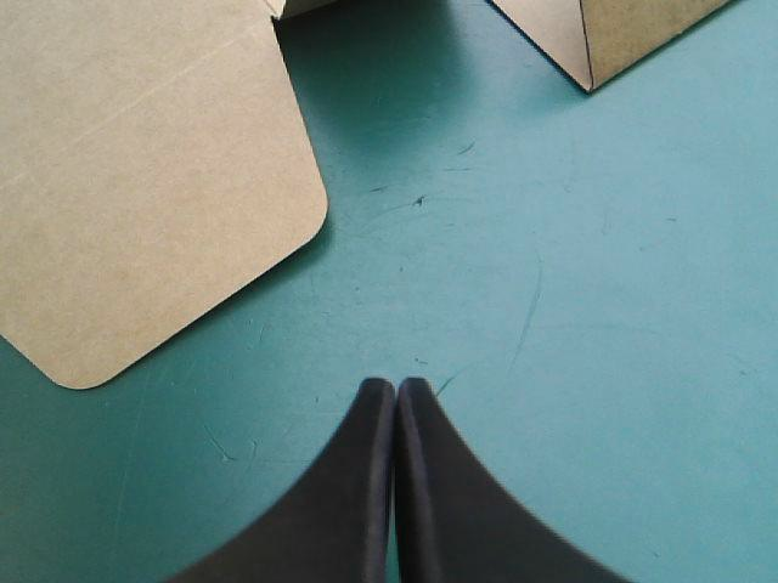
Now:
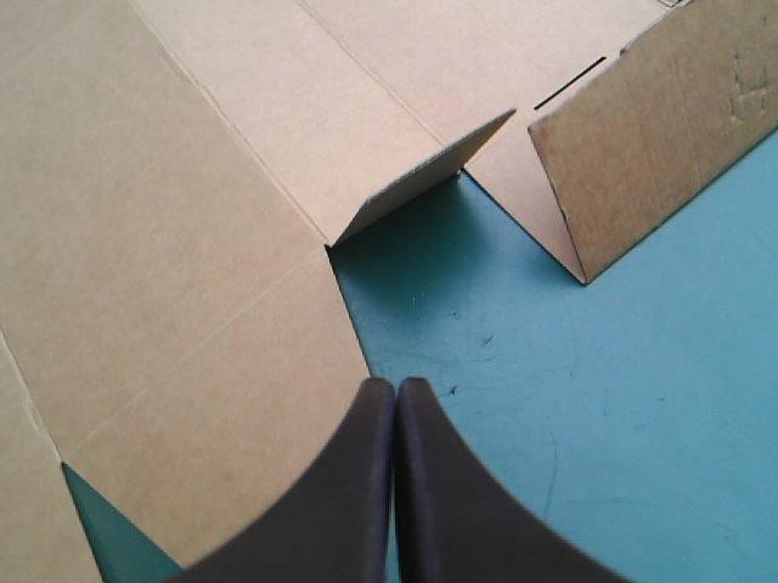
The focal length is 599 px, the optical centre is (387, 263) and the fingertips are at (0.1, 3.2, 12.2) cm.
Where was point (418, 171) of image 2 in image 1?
out of view
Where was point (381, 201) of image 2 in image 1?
out of view
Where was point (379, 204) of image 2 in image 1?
out of view
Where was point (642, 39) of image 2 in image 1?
out of view
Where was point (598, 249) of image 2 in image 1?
[610, 49]
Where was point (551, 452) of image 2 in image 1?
[534, 271]
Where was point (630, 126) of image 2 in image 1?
out of view
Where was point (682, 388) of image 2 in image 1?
[698, 209]
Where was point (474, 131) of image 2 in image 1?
out of view
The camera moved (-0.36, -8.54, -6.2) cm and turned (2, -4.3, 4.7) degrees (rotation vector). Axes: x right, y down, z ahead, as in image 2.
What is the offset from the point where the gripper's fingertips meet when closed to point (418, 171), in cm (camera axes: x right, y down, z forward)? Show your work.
Match in image 1: out of view, so can't triangulate
Depth ~ 28.8 cm
Right of the camera = (x - centre x) * depth / focal length = (418 - 387) * 28.8 / 599 = 1.5 cm
Down from the camera = (y - centre y) * depth / focal length = (171 - 263) * 28.8 / 599 = -4.4 cm
From the fingertips = (right, down, depth) - fingertips = (1.5, -4.4, 28.8) - (0.1, 3.2, 12.2) = (1.4, -7.6, 16.6) cm
If I closed now, would that point be between the fingertips? no
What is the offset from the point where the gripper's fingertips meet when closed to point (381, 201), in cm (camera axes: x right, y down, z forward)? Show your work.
Match in image 1: out of view, so can't triangulate
Depth ~ 30.1 cm
Right of the camera = (x - centre x) * depth / focal length = (381 - 387) * 30.1 / 599 = -0.3 cm
Down from the camera = (y - centre y) * depth / focal length = (201 - 263) * 30.1 / 599 = -3.1 cm
From the fingertips = (right, down, depth) - fingertips = (-0.3, -3.1, 30.1) - (0.1, 3.2, 12.2) = (-0.4, -6.3, 17.9) cm
If I closed now, would that point be between the fingertips? no
